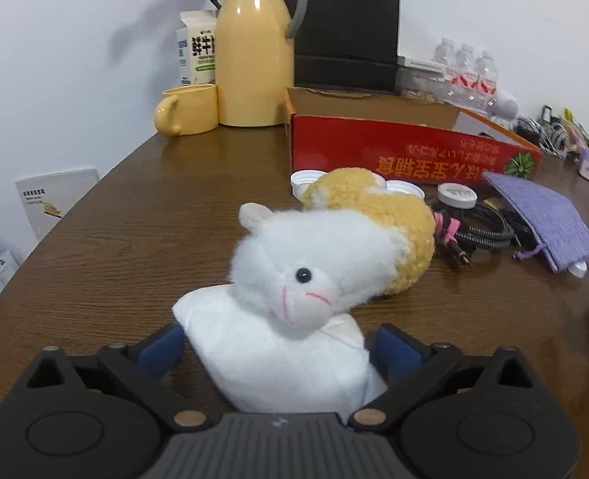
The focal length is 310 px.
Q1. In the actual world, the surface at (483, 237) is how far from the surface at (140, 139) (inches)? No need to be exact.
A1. ~33 in

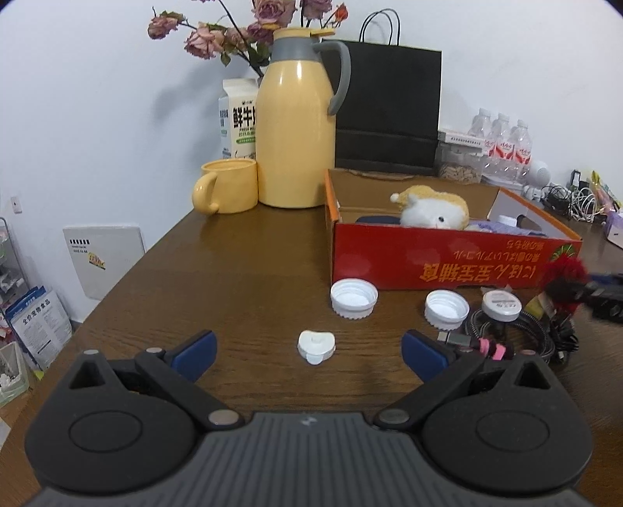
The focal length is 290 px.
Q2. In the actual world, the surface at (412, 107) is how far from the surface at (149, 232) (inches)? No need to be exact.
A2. ~32 in

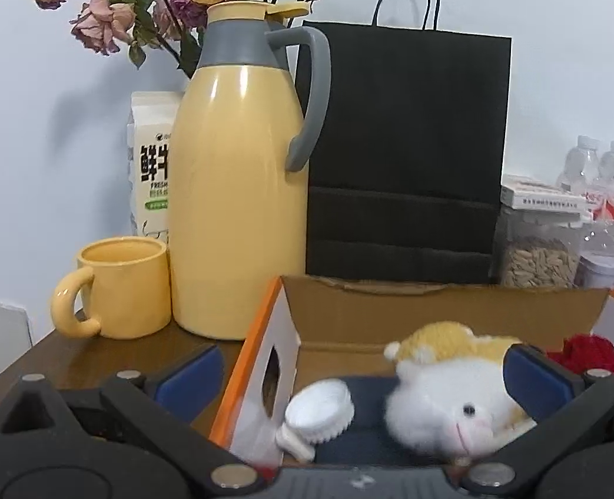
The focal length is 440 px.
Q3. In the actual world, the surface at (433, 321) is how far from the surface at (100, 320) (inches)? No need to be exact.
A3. ~12 in

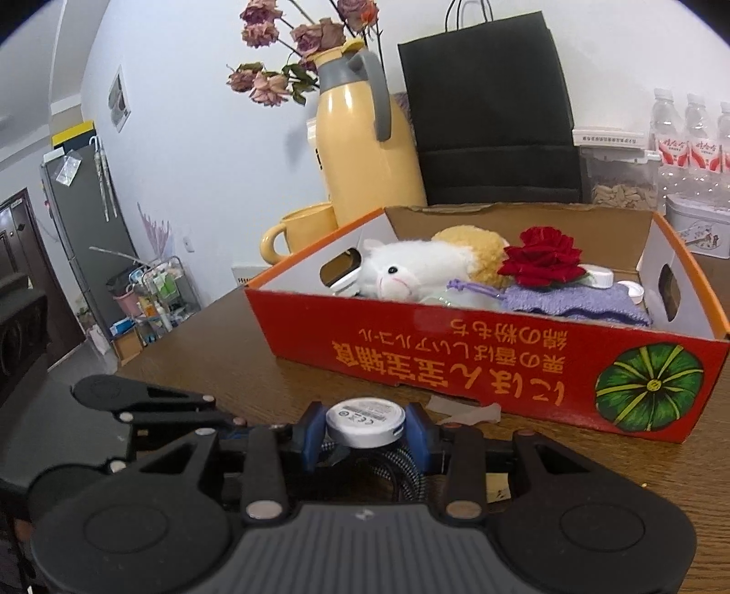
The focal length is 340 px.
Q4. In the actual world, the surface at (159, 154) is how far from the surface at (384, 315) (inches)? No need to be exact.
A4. ~65 in

